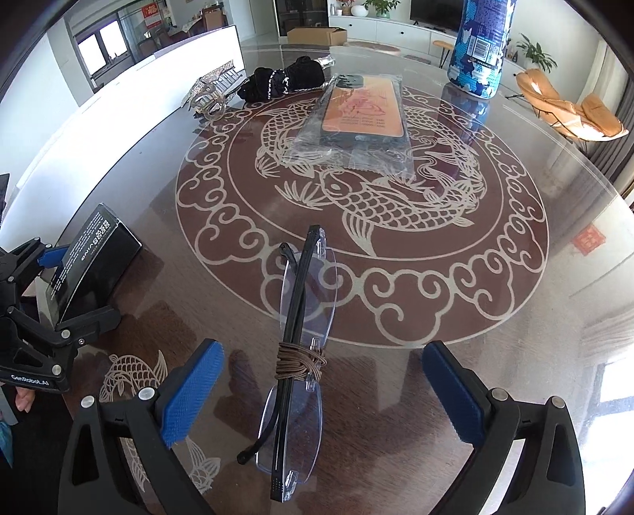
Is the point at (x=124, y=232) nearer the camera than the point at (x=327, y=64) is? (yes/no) Yes
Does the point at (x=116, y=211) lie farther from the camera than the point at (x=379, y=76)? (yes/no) No
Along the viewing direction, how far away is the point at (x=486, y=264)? 14 cm
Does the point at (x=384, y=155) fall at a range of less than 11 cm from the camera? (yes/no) No
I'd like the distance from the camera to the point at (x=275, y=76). 21 cm
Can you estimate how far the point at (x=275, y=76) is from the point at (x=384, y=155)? 17 cm
